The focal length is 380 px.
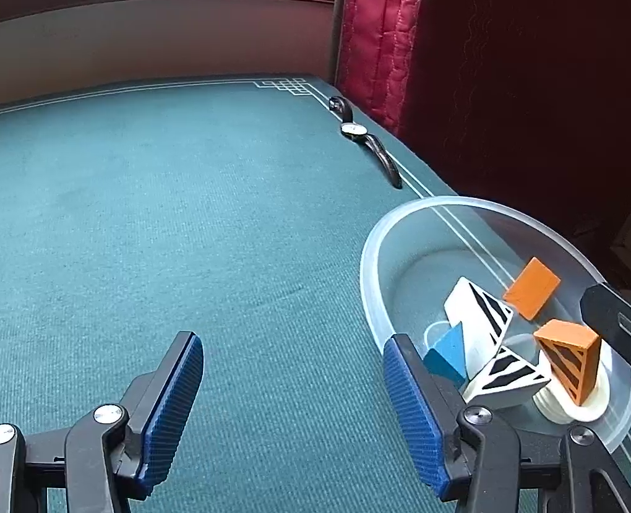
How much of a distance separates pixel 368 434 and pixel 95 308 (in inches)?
6.75

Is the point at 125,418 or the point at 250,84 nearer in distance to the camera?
the point at 125,418

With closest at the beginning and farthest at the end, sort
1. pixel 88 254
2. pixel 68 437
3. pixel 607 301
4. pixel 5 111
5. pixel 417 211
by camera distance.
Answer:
pixel 68 437, pixel 607 301, pixel 88 254, pixel 417 211, pixel 5 111

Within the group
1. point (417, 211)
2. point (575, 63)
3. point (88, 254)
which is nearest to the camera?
point (88, 254)

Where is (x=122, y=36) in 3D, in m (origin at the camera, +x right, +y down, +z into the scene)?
(-0.276, -0.319, 0.432)

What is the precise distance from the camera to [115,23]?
415 mm

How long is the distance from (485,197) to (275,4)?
0.457 m

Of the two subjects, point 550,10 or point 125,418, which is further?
point 550,10

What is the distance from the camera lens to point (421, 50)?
0.378m

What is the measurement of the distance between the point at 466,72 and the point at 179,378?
1.527 feet

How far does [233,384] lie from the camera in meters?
0.188

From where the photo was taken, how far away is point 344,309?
0.239 m

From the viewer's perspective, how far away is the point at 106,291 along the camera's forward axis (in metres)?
0.211

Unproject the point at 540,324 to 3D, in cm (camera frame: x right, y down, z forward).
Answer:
(17.6, 5.4, 25.6)

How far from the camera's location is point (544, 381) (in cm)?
18.3

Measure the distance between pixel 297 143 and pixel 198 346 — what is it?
0.308 m

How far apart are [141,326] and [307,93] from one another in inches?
16.48

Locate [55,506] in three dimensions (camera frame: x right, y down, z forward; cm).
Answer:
(-11.5, 11.7, 11.5)

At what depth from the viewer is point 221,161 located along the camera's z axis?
13.22 inches

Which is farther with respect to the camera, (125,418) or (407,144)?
(407,144)

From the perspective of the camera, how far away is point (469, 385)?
18.3 centimetres

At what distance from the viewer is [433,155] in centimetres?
47.3

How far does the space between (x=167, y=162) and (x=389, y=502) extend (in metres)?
0.315
